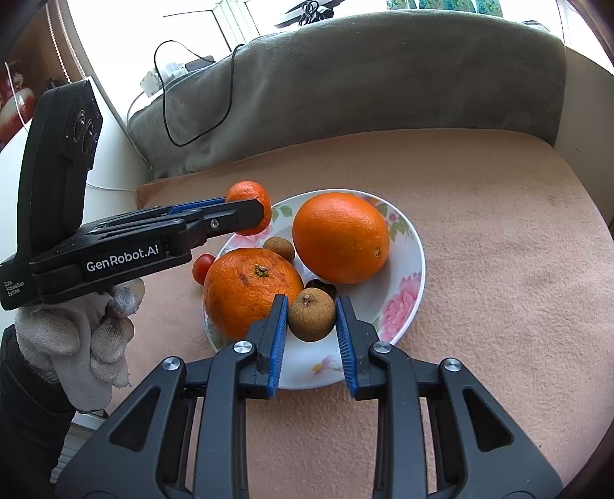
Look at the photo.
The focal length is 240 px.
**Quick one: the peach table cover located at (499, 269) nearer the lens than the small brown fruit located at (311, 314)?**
Nope

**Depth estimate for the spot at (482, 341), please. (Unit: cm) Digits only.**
11.7

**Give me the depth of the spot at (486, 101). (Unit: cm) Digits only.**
20.8

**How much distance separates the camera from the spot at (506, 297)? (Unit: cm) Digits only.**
12.6

